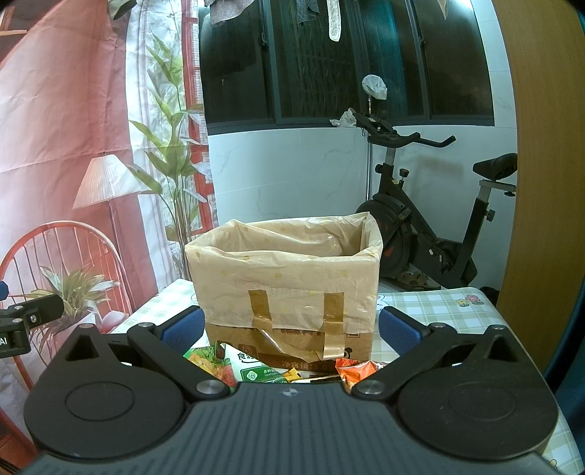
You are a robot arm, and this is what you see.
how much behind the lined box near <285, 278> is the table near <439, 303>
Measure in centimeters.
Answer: Approx. 19.5 centimeters.
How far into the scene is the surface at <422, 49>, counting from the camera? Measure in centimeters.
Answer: Approx. 125.6 centimeters.
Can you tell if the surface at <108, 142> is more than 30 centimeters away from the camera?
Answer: Yes.
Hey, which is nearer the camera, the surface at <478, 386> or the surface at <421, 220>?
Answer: The surface at <478, 386>.
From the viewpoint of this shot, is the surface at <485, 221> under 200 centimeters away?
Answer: Yes.
